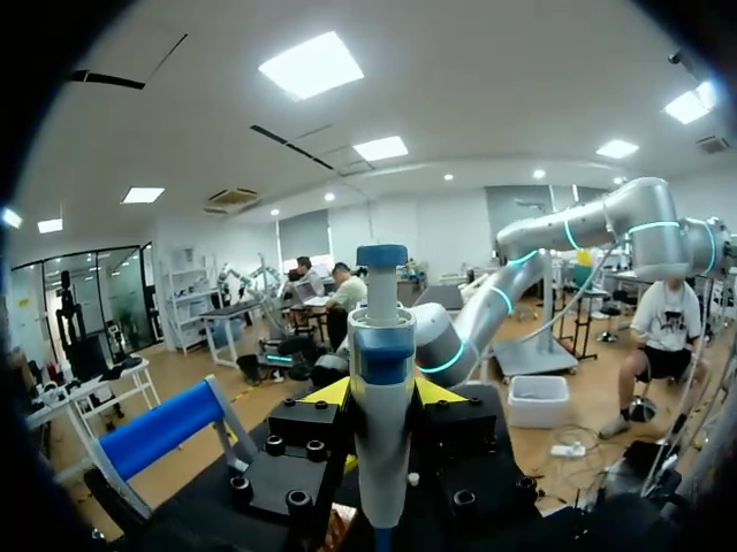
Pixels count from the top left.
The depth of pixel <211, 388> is 1 foot.
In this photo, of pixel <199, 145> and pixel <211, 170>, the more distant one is pixel <211, 170>.
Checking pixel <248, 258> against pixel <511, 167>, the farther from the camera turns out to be pixel <248, 258>.
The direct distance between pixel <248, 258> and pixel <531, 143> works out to 21 feet.
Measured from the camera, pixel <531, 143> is 8 feet away.
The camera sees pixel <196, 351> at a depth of 11 feet.
